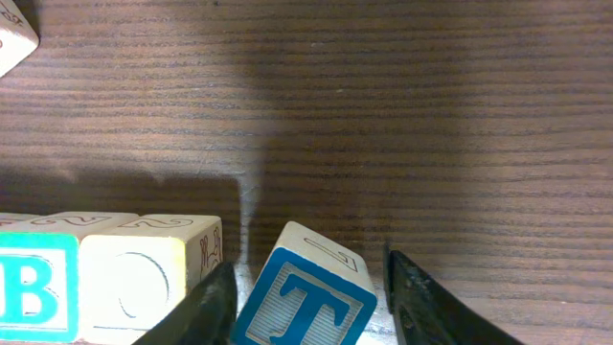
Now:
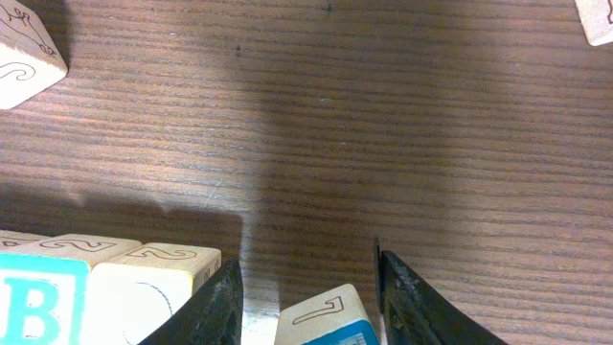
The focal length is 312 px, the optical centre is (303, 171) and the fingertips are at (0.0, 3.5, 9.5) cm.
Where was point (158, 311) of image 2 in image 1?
[153, 282]
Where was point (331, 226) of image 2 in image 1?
[334, 183]
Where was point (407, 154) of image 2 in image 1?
[413, 97]
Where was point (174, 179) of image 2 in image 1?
[163, 146]
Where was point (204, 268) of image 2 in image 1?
[199, 235]
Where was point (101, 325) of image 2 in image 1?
[97, 298]
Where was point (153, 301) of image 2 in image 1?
[147, 271]
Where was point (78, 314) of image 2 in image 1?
[72, 289]
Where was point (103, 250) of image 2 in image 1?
[95, 224]
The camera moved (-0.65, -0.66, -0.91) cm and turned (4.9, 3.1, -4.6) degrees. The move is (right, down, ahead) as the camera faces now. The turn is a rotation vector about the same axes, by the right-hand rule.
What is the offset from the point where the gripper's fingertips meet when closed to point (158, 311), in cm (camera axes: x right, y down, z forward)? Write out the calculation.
In image 1: (153, 282)
Lens distortion: small
Corrected for the turn = (153, 282) rotated by (-4.9, -3.1, 4.6) degrees = (116, 303)
Disparity in x = 116 - 158 = -42 px
Pixels from centre = 116 - 303 = -187 px
Depth = (focal length · move right - pixels from centre · move ahead) / disparity = (312 · (-0.65) - (-187) · (-0.91)) / (-42) = (-202.8 - 170.17) / (-42) = -372.97 / (-42) = 8.9 cm
Right of the camera = (x - centre x) · depth / focal length = (158 - 303) · 8.9 / 312 = -4.1 cm
Down from the camera = (y - centre y) · depth / focal length = (311 - 171) · 8.9 / 312 = 4.0 cm
From the fingertips = (right, down, depth) - fingertips = (-4.1, 4.0, 8.9) - (0.0, 3.5, 9.5) = (-4.1, 0.5, -0.6) cm
If I closed now, would that point be between the fingertips? maybe
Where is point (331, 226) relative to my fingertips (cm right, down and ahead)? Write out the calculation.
In image 1: (334, 183)
Lens distortion: small
Corrected for the turn = (334, 183) rotated by (-4.9, -3.1, 4.6) degrees = (315, 212)
Disparity in x = 315 - 331 = -16 px
Pixels from centre = 315 - 303 = 12 px
Depth = (focal length · move right - pixels from centre · move ahead) / disparity = (312 · (-0.65) - 12 · (-0.91)) / (-16) = (-202.8 - (-10.92)) / (-16) = -191.88 / (-16) = 12.0 cm
Right of the camera = (x - centre x) · depth / focal length = (331 - 303) · 12.0 / 312 = 1.1 cm
Down from the camera = (y - centre y) · depth / focal length = (226 - 171) · 12.0 / 312 = 2.1 cm
From the fingertips = (right, down, depth) - fingertips = (1.1, 2.1, 12.0) - (0.0, 3.5, 9.5) = (1.1, -1.4, 2.5) cm
If I closed now, would that point be between the fingertips? no
